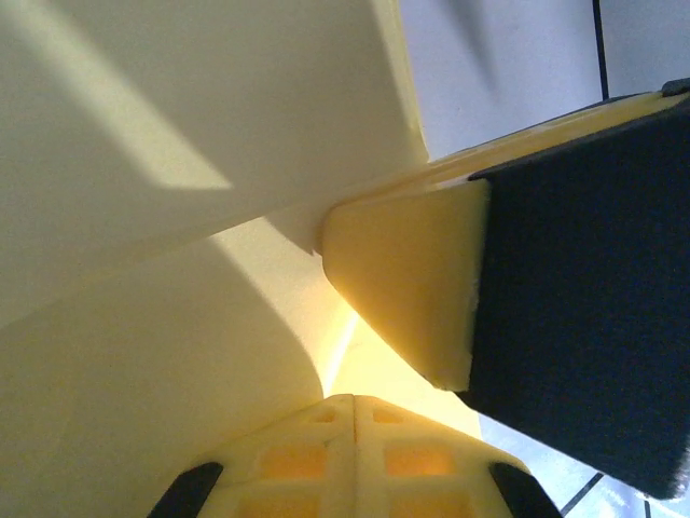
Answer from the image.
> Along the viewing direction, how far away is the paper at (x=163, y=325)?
approx. 7.8 centimeters
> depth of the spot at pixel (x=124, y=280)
approx. 7.4 centimeters
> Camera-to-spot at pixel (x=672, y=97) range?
approx. 6.9 centimeters
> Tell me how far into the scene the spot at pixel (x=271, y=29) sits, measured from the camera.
approx. 8.3 centimeters
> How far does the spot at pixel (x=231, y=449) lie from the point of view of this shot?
approx. 6.9 centimeters
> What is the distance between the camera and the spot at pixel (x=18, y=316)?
approx. 6.7 centimeters
